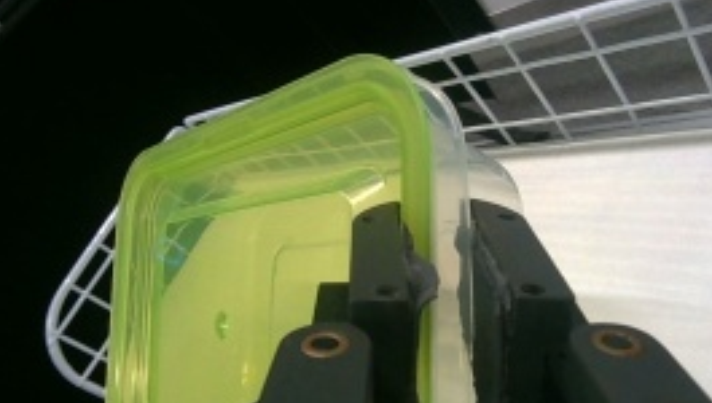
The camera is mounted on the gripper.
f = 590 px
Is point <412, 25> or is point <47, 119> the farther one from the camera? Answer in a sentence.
Depth comparison of point <412, 25> and point <47, 119>: the farther is point <412, 25>.
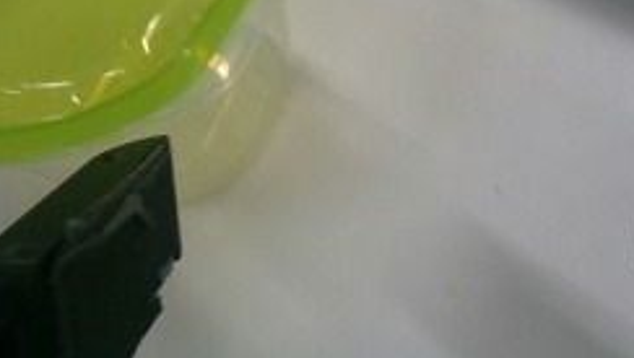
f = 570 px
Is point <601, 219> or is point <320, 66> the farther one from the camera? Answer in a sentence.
Depth comparison of point <601, 219> and point <320, 66>: the farther is point <320, 66>.
